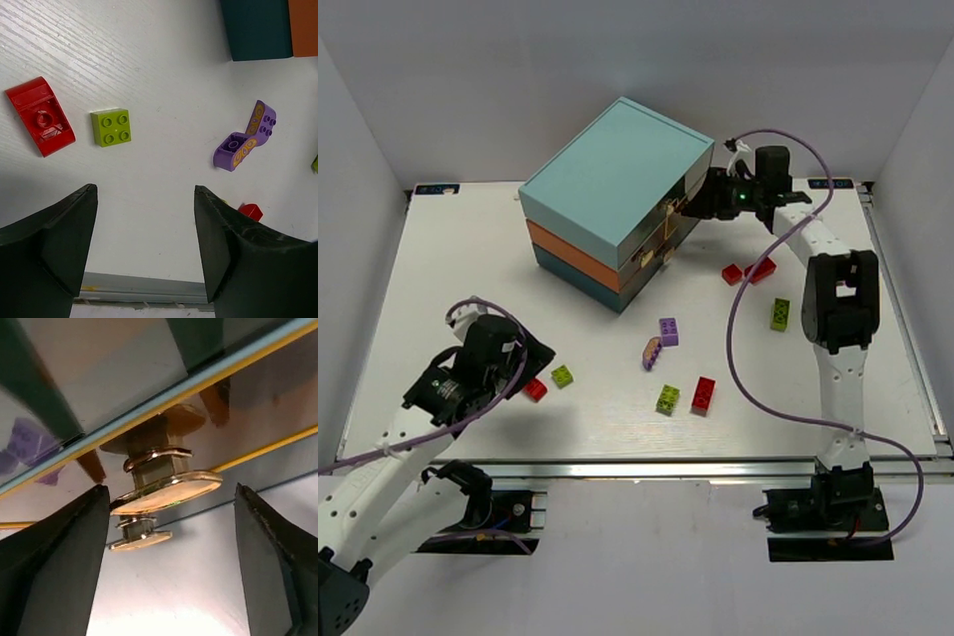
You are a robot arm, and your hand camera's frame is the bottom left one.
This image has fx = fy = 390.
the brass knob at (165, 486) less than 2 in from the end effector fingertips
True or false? true
